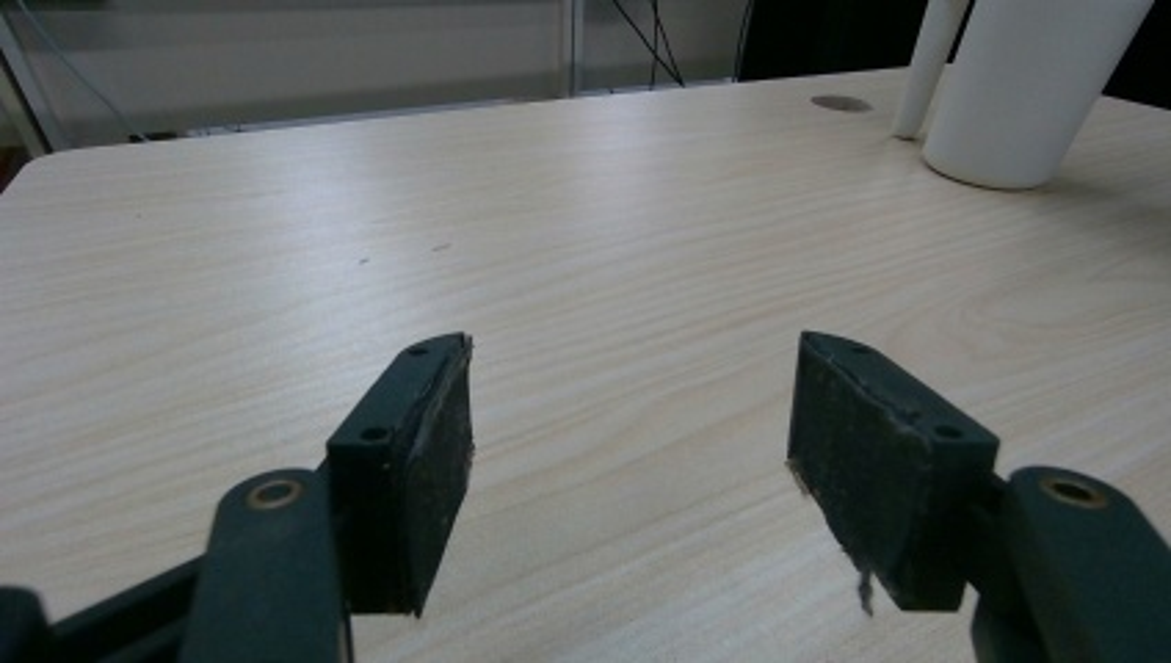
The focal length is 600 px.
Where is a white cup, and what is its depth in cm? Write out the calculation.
Pixel: (1031, 84)
Edges: (963, 39), (1090, 112)
Span in the image = √((1090 − 963)² + (112 − 39)²) = 146 px
Real span ≈ 7.4 cm
Depth = focal length × real span / span in the image = 600 × 7.4 / 146 = 30.4 cm
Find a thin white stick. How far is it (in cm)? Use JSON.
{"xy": [929, 67], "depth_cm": 35.9}
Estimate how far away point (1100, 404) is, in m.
0.191
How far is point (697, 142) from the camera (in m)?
0.386
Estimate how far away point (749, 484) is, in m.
0.160
